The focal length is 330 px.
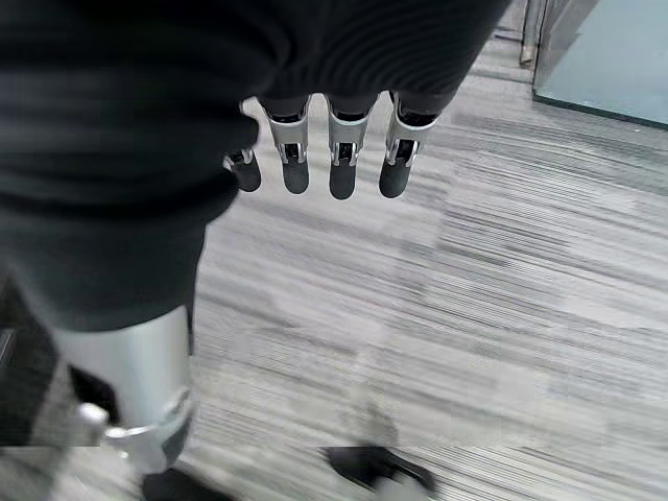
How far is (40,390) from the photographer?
610 mm

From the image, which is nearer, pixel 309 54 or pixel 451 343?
pixel 309 54

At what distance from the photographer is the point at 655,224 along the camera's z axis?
55.4 centimetres

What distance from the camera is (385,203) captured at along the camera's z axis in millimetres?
620

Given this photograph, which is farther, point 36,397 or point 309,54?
point 36,397

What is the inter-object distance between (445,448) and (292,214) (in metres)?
0.475

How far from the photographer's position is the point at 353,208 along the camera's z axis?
2.050ft

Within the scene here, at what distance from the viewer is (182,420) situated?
81mm

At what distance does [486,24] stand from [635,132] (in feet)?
2.576

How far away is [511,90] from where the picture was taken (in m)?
0.642

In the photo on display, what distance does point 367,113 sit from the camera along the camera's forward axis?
15.0cm

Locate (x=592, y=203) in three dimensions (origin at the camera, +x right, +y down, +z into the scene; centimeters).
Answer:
(48.2, -11.4, 57.5)

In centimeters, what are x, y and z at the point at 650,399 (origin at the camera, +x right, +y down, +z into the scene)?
(51.4, 20.3, 49.7)

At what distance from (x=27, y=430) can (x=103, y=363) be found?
2.557 feet

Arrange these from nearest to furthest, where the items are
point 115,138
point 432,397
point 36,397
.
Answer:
point 115,138 → point 432,397 → point 36,397

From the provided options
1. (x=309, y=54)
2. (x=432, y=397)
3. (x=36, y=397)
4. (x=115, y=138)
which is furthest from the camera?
(x=36, y=397)

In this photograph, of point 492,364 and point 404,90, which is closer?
point 404,90

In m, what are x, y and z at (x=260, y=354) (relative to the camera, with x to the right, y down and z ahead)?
(-0.102, 0.154, 0.579)

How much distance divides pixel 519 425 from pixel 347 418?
0.266 meters

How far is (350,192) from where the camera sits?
202mm

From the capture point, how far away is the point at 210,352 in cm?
59.1

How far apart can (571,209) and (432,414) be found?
0.432 m

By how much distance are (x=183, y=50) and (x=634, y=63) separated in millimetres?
717
